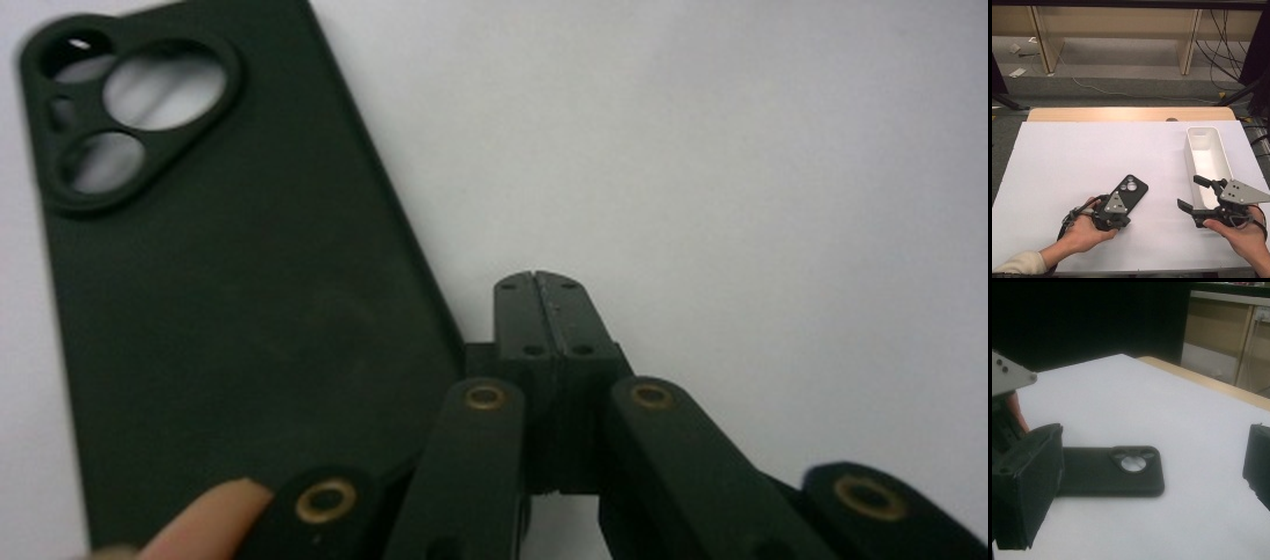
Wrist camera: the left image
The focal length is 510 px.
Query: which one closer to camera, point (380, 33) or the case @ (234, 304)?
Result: the case @ (234, 304)
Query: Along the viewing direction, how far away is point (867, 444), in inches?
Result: approx. 4.4 inches
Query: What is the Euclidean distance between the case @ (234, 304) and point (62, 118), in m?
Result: approx. 0.084 metres
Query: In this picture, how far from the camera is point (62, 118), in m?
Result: approx. 0.130 metres
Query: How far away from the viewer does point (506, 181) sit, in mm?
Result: approx. 136 millimetres
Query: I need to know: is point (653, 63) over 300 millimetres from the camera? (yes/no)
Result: no
